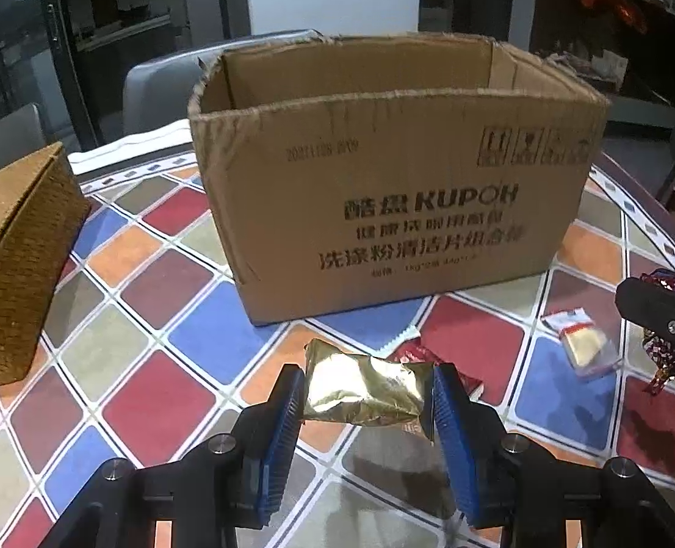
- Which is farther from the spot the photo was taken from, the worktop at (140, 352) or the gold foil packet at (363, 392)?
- the worktop
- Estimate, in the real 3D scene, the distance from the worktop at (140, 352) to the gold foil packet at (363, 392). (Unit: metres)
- 0.202m
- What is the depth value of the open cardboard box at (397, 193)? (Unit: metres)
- 0.186m
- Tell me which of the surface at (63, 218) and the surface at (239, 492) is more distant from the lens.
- the surface at (63, 218)
